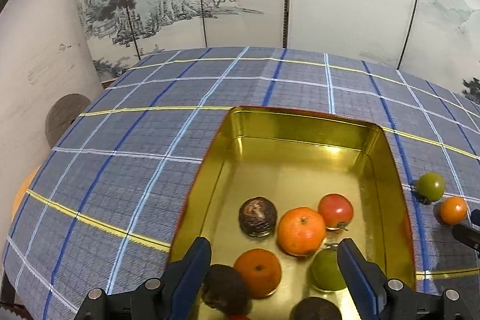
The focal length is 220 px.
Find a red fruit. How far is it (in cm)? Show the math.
Position in the image: (335, 209)
Edges: (327, 194), (345, 227)
Span in the image = sqrt((345 - 327)^2 + (227 - 194)^2) = 38 px
Real span: about 3.3 cm
Depth = focal length * real span / span in the image = 220 * 3.3 / 38 = 19.1 cm
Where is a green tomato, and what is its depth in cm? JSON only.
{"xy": [327, 277], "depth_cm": 14.4}
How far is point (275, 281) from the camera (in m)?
0.146
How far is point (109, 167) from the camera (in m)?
0.239
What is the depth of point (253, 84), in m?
0.355
